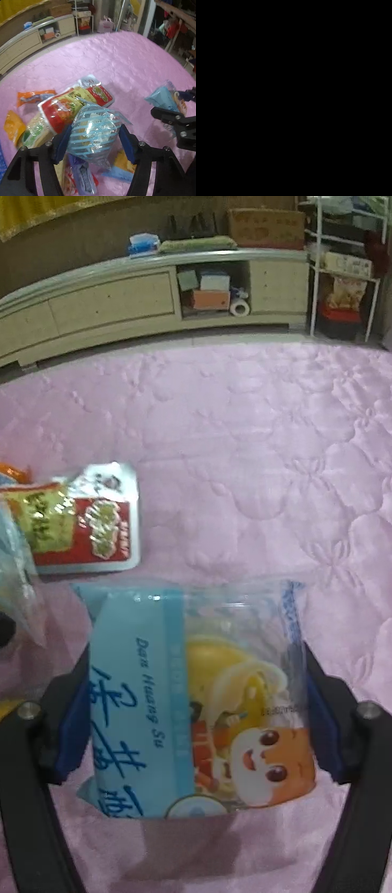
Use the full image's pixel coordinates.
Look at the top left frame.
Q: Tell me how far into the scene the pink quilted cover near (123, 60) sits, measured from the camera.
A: 270 mm
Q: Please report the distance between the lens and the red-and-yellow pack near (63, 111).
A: 156 mm
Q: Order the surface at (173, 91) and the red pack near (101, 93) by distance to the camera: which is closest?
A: the surface at (173, 91)
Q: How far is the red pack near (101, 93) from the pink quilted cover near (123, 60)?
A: 153 mm
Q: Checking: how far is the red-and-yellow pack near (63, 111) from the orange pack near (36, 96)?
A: 74 mm
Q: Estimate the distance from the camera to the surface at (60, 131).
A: 144 mm
